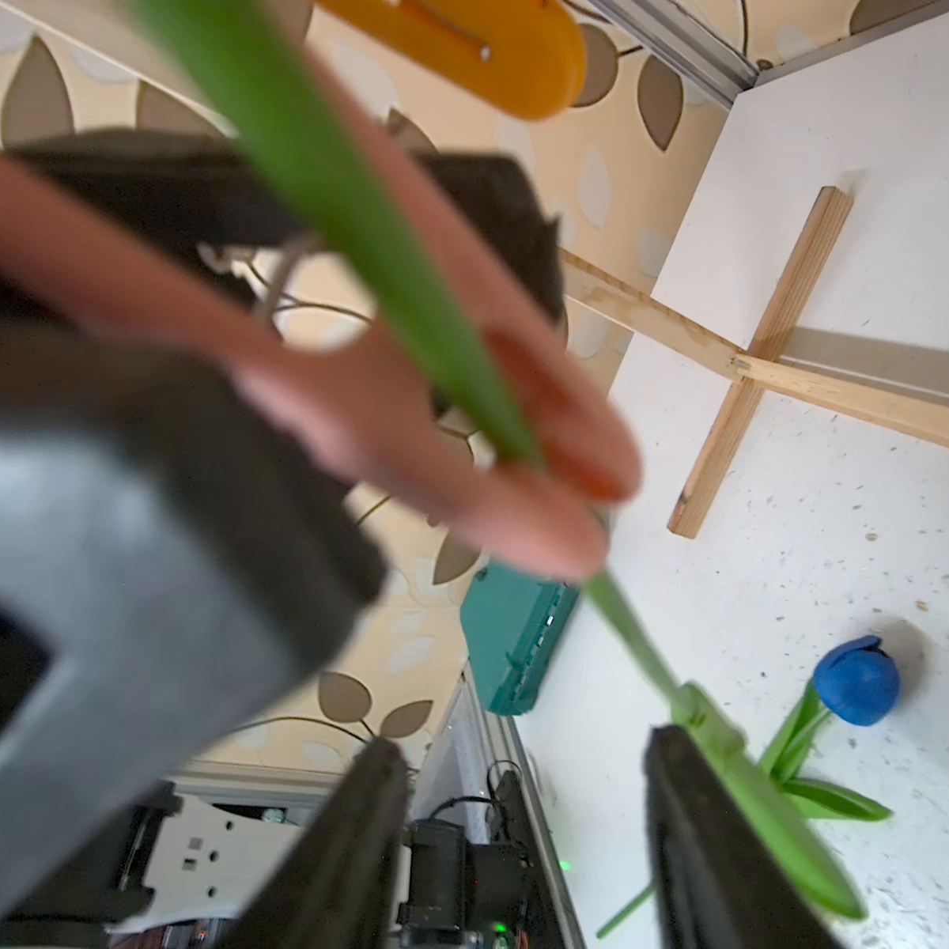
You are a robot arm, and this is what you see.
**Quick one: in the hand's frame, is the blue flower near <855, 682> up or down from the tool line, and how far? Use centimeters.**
You'd move 12.8 cm down.

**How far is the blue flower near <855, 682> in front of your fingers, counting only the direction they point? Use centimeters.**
It's 13.6 cm.

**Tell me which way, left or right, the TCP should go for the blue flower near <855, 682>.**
I'd say right.

